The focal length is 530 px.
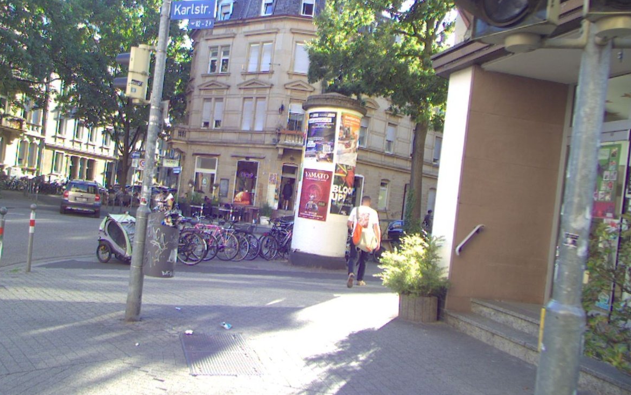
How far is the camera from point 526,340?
574cm

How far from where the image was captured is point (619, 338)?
3928mm

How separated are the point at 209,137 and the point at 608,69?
33.9 meters

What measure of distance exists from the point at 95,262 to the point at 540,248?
781 centimetres

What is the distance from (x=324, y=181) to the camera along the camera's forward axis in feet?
43.7

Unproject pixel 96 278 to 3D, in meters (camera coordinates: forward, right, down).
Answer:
(8.11, -3.50, 1.25)

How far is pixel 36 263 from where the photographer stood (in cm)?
921

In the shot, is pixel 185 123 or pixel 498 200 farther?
pixel 185 123

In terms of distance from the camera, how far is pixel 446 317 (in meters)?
6.96

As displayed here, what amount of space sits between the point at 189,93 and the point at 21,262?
96.8ft

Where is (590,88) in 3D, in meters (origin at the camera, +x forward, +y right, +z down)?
(2.47, 1.17, -0.45)

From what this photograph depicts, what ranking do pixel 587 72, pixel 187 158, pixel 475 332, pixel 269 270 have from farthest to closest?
pixel 187 158, pixel 269 270, pixel 475 332, pixel 587 72

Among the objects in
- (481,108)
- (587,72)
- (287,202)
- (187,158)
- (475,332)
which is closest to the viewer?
(587,72)

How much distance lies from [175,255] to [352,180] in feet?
28.3

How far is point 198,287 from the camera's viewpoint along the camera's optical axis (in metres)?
8.11

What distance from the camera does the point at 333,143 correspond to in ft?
43.7

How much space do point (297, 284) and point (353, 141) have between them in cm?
492

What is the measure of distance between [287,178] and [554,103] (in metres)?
31.4

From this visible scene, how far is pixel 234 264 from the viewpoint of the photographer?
40.6 ft

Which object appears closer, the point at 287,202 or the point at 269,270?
the point at 269,270

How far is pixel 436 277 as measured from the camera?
273 inches

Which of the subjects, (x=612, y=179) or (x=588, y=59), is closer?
(x=588, y=59)

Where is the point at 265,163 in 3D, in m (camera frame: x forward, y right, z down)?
(32.94, -3.18, -2.03)
